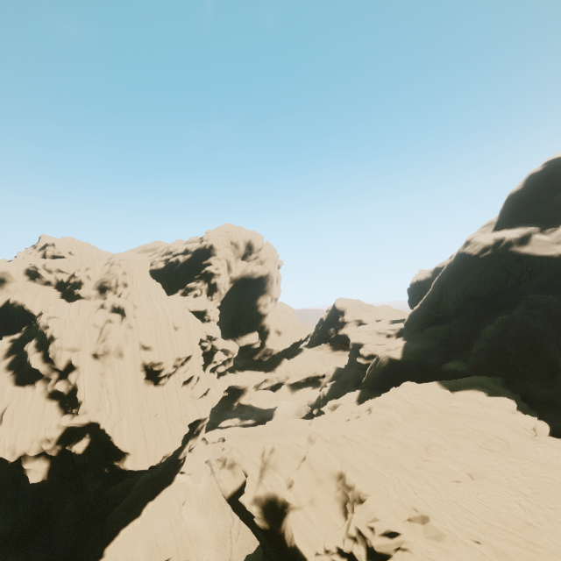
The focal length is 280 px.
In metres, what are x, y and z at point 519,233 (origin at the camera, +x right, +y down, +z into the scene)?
(32.97, -6.47, 38.72)

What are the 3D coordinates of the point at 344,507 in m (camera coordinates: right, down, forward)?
(4.89, 17.26, 21.28)

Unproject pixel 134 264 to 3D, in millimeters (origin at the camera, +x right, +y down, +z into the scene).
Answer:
(-28016, -3113, 53844)

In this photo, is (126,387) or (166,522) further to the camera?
(166,522)

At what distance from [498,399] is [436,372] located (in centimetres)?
1123

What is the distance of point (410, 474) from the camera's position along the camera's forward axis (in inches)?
868

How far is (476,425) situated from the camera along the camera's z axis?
25.7m

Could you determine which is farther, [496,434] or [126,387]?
[126,387]

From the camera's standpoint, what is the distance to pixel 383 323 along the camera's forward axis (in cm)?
7469

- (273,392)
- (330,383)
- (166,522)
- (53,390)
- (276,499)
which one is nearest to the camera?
(276,499)

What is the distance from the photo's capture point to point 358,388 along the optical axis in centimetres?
5378

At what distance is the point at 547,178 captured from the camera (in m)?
43.3

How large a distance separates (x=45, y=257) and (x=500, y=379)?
83.2m

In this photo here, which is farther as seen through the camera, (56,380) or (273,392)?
(273,392)

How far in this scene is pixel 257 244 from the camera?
2921 inches

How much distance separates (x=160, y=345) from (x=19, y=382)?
17209mm

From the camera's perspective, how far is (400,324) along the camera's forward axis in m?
61.2

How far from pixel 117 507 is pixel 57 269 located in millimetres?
41227

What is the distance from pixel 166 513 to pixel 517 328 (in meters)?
55.5

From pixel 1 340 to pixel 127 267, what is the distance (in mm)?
20642

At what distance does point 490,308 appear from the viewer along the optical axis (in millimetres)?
39562

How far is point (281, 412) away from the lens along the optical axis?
226ft

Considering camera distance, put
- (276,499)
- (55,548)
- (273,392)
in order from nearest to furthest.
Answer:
1. (276,499)
2. (55,548)
3. (273,392)
